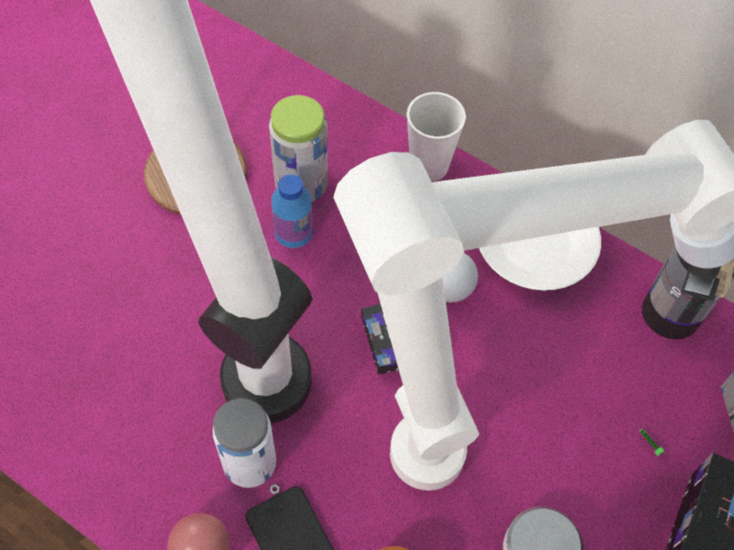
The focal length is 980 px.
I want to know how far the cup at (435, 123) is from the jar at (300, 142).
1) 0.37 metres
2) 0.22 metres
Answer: 2) 0.22 metres
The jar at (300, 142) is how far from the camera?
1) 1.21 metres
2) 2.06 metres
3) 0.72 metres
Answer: 1) 1.21 metres
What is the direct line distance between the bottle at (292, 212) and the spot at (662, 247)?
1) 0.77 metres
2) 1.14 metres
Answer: 1) 0.77 metres
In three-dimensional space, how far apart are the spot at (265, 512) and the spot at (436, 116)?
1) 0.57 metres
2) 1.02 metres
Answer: 1) 0.57 metres
